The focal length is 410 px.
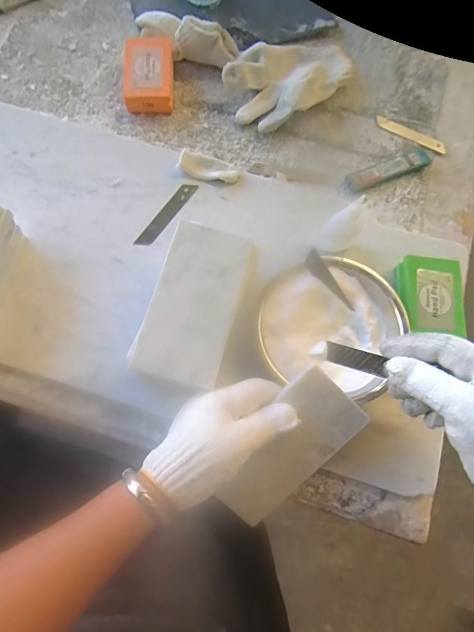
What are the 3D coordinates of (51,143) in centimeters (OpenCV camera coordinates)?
(-23.1, -21.6, 51.3)

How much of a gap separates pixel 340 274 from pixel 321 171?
172mm

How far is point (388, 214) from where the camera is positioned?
0.509 meters

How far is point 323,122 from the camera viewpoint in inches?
21.73

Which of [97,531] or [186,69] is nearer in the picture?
[97,531]

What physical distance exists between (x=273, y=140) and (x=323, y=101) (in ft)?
0.302

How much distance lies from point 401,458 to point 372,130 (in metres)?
0.414

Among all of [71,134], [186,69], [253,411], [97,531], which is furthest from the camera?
[186,69]

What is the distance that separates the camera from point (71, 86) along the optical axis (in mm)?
557

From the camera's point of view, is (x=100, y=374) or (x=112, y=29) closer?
(x=100, y=374)

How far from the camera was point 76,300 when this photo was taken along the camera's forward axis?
44.1 centimetres

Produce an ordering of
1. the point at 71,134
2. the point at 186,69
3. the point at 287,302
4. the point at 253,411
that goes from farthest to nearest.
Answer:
the point at 186,69
the point at 71,134
the point at 287,302
the point at 253,411

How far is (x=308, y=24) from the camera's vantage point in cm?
59.4

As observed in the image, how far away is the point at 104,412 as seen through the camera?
422 millimetres

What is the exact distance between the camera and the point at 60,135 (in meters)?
0.519

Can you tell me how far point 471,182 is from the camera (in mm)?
537

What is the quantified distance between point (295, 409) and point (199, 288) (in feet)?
0.462

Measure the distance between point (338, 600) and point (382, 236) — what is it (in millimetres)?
1170

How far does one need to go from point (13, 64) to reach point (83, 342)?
0.421 metres

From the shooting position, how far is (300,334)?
1.343ft

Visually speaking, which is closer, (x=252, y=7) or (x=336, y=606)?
(x=252, y=7)

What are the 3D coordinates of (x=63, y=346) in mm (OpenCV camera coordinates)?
(-182, 32, 429)

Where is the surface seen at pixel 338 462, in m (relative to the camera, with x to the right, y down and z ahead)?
(0.102, 0.148, 0.415)
